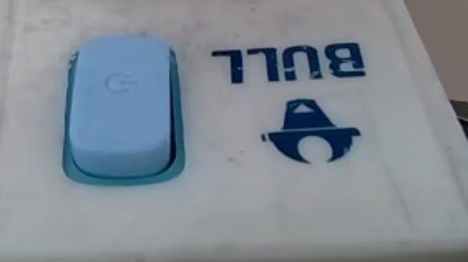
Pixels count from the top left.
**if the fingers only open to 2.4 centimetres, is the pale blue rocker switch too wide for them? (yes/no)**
No

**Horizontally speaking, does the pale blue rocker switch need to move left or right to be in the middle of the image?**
Right

